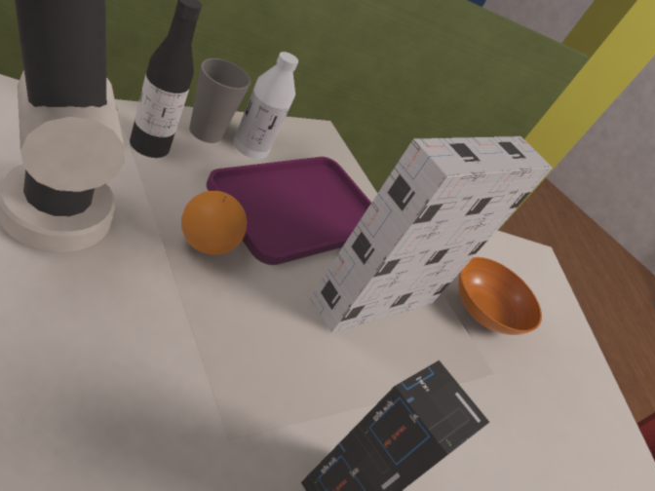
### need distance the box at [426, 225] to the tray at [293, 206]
Approximately 11.9 in.

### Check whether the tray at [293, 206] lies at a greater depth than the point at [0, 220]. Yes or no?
yes

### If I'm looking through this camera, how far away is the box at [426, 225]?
Looks like 25.5 in.

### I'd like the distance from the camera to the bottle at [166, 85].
The depth is 29.9 in.

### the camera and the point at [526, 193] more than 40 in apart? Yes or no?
no

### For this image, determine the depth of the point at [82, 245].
Estimated at 26.2 in.

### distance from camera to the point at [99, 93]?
Roughly 22.2 in.

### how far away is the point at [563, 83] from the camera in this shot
It's roughly 49.6 in from the lens.

